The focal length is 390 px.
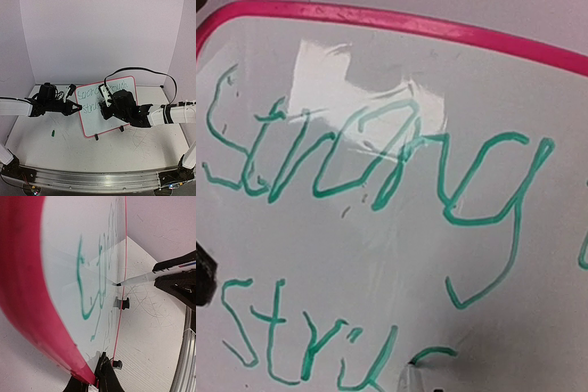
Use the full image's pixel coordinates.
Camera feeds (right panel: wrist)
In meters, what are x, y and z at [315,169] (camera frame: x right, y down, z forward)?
(-0.025, -0.009, 0.128)

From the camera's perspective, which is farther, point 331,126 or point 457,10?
point 457,10

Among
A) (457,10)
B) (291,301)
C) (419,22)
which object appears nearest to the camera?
(419,22)

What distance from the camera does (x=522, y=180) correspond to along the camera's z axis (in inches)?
4.53

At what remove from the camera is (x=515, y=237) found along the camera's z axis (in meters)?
0.119

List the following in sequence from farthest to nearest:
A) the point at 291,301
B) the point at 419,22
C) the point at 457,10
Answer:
the point at 457,10, the point at 291,301, the point at 419,22

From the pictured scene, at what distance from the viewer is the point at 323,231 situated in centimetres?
13.2

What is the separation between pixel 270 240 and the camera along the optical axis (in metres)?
0.137

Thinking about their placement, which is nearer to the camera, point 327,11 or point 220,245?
point 327,11

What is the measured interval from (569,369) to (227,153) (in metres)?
0.147

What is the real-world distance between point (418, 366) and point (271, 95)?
109 mm

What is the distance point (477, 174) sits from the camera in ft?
0.386

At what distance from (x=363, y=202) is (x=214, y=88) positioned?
6.8cm

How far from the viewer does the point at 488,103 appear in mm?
113

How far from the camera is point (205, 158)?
135 mm

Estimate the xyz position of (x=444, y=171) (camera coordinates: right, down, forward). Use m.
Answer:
(0.016, -0.008, 0.120)

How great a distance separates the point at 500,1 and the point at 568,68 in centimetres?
44.6

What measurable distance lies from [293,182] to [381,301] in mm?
51

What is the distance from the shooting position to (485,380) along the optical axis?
131 mm

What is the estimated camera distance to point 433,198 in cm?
12.2

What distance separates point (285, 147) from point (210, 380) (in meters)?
0.119

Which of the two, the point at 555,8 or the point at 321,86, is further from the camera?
the point at 555,8

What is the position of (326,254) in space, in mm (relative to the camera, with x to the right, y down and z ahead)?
(-23, 20, 133)
